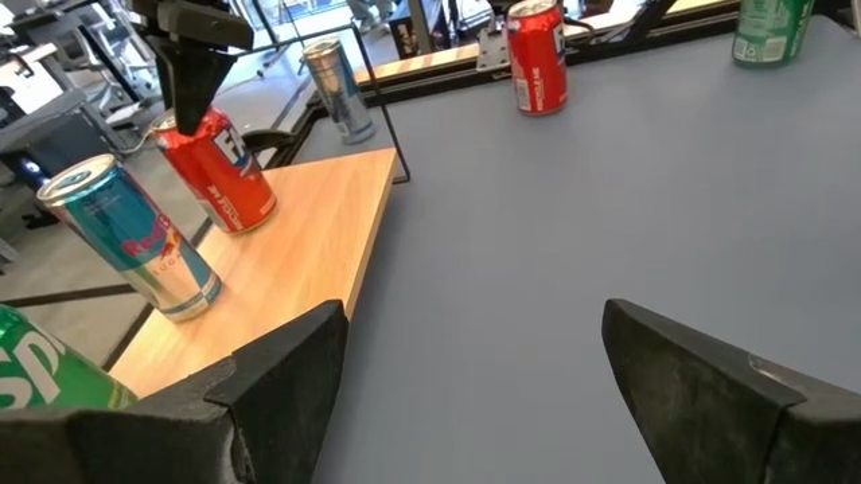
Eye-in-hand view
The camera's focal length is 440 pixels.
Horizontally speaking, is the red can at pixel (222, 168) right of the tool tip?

no

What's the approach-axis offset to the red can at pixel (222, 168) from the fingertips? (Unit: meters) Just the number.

0.304

